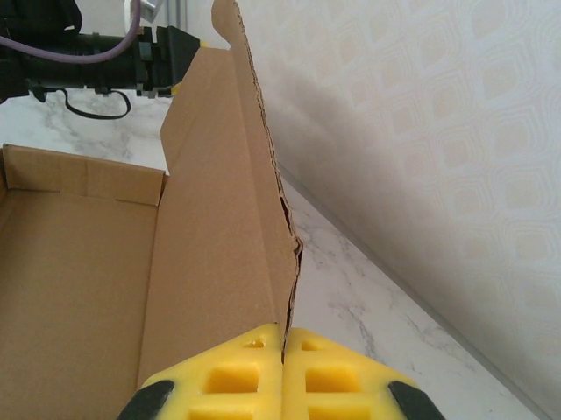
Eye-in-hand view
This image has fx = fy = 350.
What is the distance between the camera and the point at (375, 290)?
Around 38.4 centimeters
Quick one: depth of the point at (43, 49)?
Around 33.5 centimeters
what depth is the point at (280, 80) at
Around 49.0 centimeters
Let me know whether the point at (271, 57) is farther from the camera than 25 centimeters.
Yep
